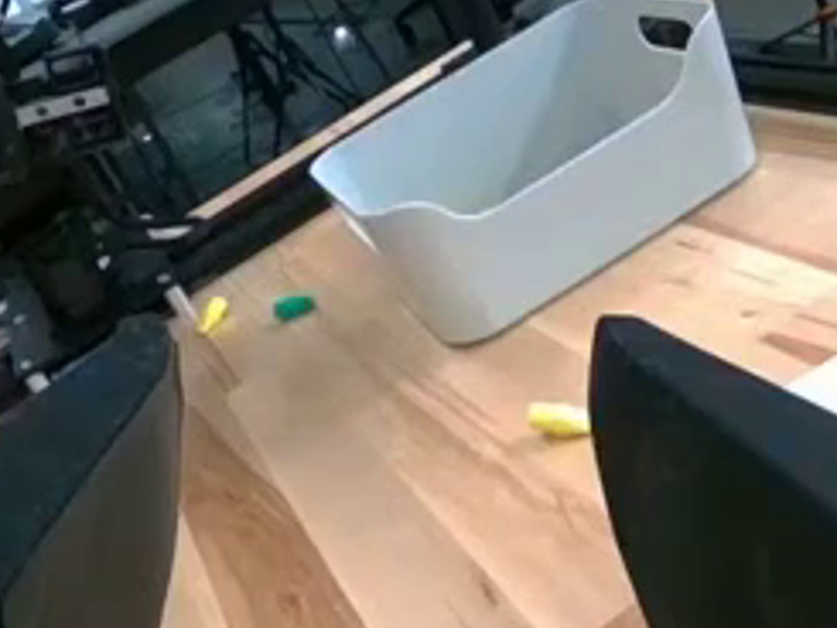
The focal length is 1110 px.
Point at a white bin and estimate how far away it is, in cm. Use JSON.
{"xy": [555, 124], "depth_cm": 63.4}
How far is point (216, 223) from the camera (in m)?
0.82
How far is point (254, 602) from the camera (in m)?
0.42
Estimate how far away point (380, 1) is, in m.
3.52
